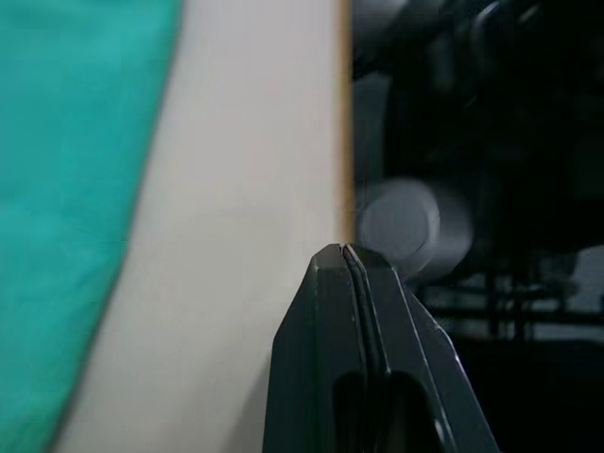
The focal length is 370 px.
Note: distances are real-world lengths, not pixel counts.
The point at [137, 256] lies at a distance from the point at [336, 351] of about 3 inches.
The point at [58, 403] lies at roughly 4 inches from the camera.
The camera is separated from the point at [137, 256] by 4 inches.
Comparing the point at [336, 351] with the point at [36, 358], the nearer to the camera is the point at [336, 351].
The 3D distance between the point at [54, 238] and the point at [36, 358] comes to 1 inch.
Relative to the camera, the point at [54, 238] sits at a depth of 4 inches.
